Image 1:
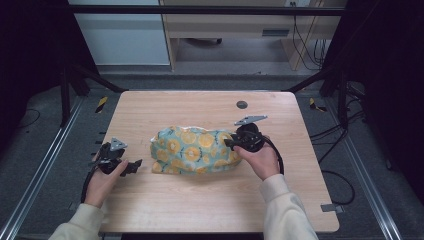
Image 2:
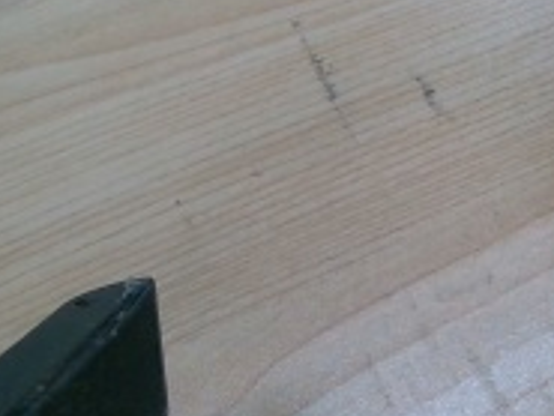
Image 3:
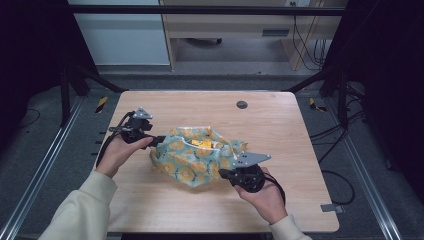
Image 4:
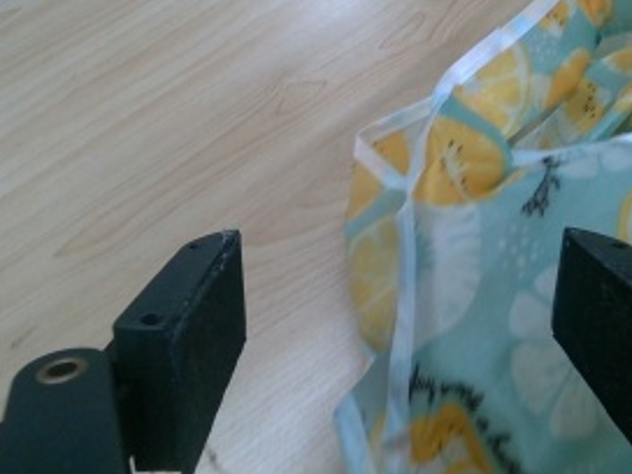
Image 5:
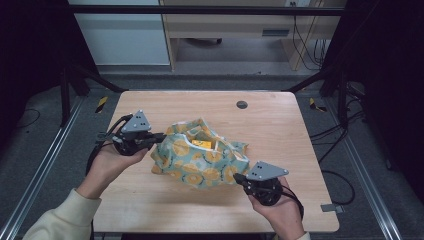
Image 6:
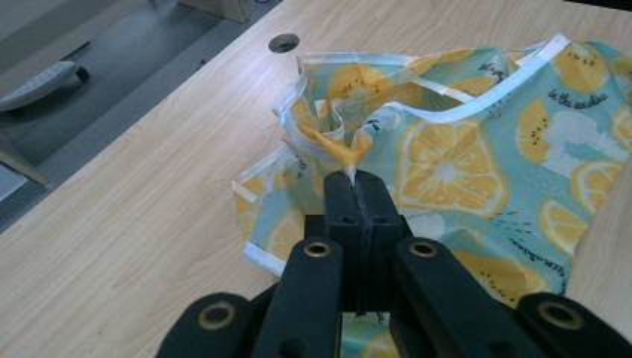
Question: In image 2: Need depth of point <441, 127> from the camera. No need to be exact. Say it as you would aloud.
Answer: one hundred fifty millimetres

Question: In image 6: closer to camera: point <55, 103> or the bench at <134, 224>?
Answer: the bench at <134, 224>

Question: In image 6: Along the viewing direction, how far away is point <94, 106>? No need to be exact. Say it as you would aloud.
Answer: one thousand four hundred seventy-two millimetres

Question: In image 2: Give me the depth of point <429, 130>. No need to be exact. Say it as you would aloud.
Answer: one hundred fifty millimetres

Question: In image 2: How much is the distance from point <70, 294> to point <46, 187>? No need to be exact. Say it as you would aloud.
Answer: thirty-one millimetres

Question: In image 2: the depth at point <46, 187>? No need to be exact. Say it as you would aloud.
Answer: one hundred sixty-eight millimetres

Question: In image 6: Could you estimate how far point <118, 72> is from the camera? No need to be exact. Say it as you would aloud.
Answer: one thousand five hundred ninety-two millimetres

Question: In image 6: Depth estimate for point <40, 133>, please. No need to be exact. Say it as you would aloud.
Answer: one thousand four hundred twenty-six millimetres

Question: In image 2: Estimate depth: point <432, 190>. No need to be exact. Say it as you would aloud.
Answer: one hundred forty-two millimetres

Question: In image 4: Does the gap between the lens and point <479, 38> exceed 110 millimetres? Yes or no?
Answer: yes

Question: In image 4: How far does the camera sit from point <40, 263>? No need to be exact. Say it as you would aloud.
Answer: two hundred thirty-nine millimetres

